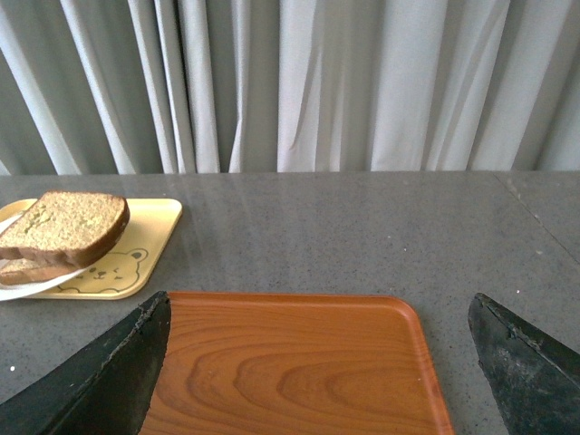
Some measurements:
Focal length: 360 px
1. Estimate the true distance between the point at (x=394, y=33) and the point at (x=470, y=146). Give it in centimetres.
25 centimetres.
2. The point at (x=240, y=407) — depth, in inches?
13 inches.
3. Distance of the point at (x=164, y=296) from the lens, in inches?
4 inches.
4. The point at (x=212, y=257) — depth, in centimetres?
50 centimetres.
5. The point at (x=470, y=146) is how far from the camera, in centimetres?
66 centimetres.
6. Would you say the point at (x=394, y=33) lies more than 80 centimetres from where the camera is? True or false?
False.
